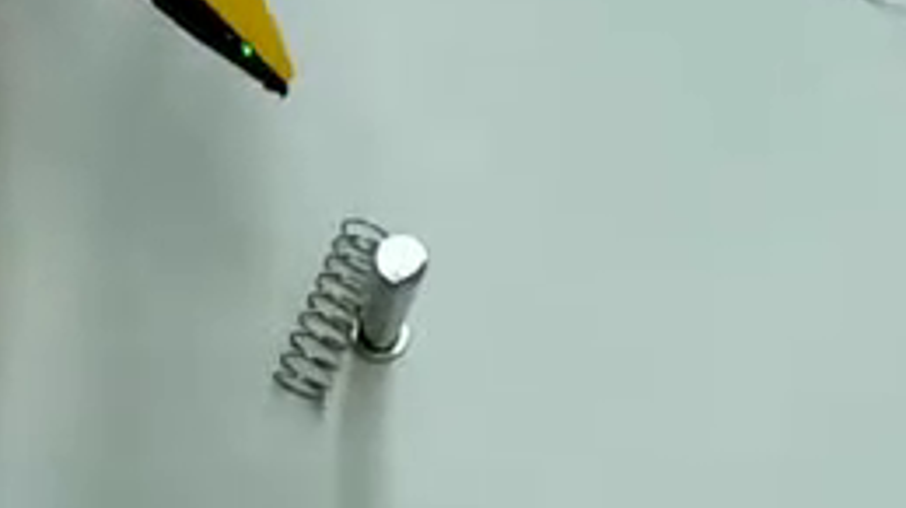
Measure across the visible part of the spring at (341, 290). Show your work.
Actual size ≈ 5.5 cm
Edge pixels: (295, 395), (371, 226)
Size in pixels = √((371 - 295)² + (395 - 226)²) = 185 px
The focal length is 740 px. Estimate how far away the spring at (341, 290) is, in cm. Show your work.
Depth = focal length · actual size / size in pixels = 740 · 5.5 / 185 = 22.0 cm
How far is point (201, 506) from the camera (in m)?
0.193
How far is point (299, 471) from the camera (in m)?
0.199
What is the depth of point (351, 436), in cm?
20.3
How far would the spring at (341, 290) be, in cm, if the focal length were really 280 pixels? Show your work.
Depth = focal length · actual size / size in pixels = 280 · 5.5 / 185 = 8.3 cm
